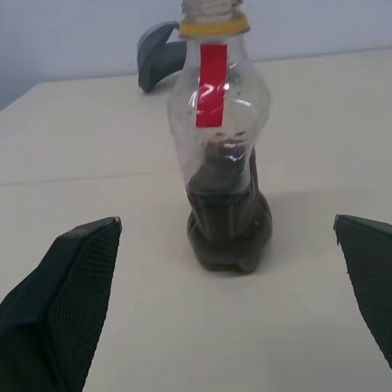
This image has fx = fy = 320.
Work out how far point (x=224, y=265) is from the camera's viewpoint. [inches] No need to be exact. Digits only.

8

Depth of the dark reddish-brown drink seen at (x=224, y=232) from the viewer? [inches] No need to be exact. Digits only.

7

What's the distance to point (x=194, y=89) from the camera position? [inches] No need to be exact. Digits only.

6

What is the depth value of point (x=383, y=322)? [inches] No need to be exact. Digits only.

3

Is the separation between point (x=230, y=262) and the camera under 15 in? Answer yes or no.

yes

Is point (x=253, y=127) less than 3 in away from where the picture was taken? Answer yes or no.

no

